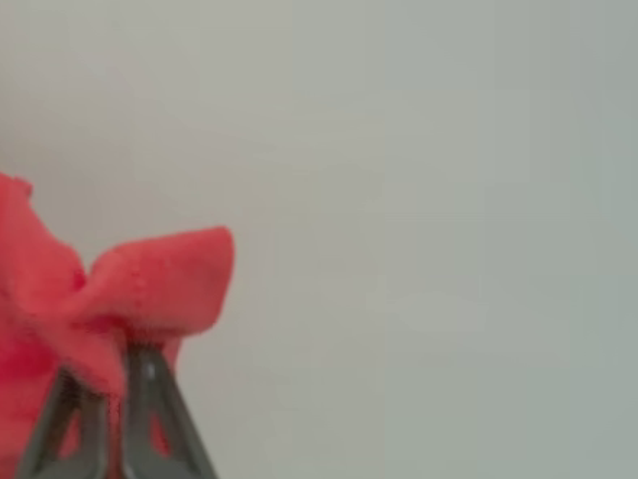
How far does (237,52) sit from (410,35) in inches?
2.34

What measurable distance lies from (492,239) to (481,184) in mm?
22

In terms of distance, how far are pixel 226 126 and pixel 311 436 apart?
158mm

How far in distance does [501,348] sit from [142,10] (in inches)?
7.62

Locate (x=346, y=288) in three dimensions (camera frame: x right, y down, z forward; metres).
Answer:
(0.010, 0.020, 0.312)

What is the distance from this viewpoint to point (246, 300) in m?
0.324

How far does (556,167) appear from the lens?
0.908ft

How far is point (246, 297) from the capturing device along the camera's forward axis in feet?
1.061

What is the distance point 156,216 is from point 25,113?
7.4cm

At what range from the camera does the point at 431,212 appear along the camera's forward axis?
0.292m

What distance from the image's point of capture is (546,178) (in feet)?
0.915

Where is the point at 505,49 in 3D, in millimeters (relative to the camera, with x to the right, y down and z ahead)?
(56, -60, 263)

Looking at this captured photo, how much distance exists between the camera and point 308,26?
0.268m

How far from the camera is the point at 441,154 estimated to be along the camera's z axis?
0.920 feet

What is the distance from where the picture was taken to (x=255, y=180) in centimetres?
29.7

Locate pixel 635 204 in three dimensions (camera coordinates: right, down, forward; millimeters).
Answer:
(102, -10, 279)

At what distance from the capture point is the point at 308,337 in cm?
32.6
